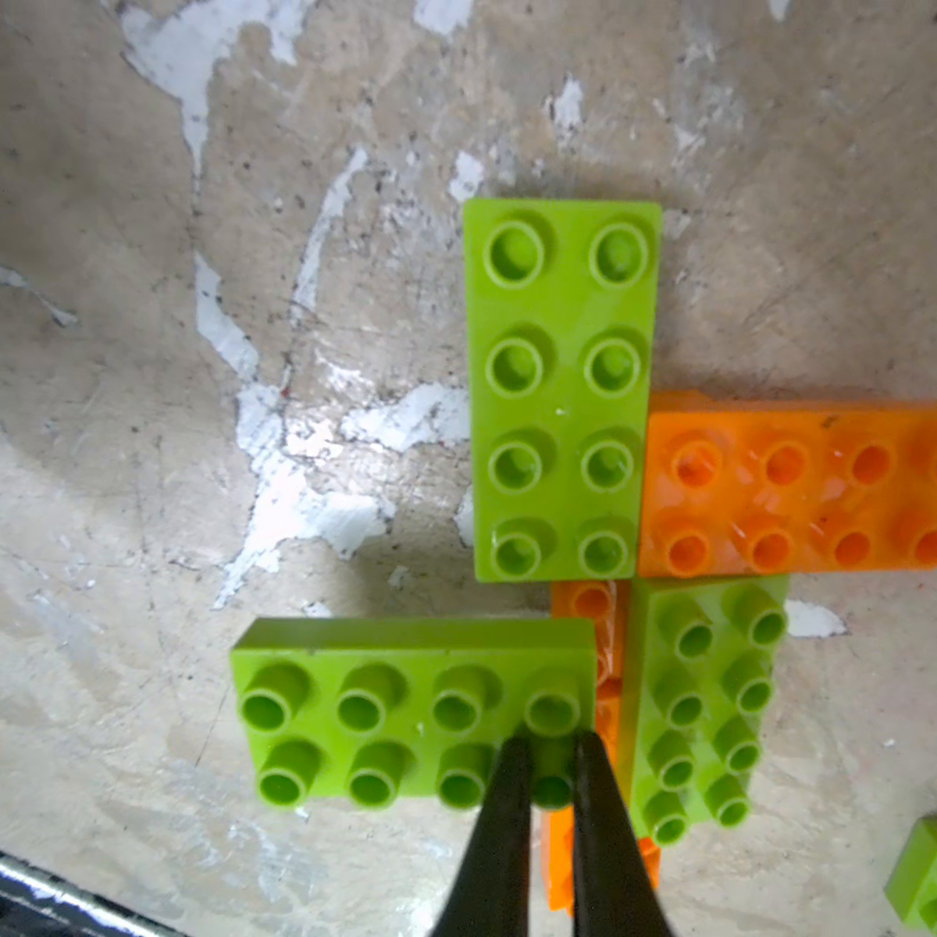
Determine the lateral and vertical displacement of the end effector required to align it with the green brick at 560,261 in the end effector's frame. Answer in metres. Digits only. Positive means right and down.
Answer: (0.002, -0.077)
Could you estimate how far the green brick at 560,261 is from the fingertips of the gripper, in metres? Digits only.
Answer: 0.082
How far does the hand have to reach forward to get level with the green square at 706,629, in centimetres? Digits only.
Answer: 1.7
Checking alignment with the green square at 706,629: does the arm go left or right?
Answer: right
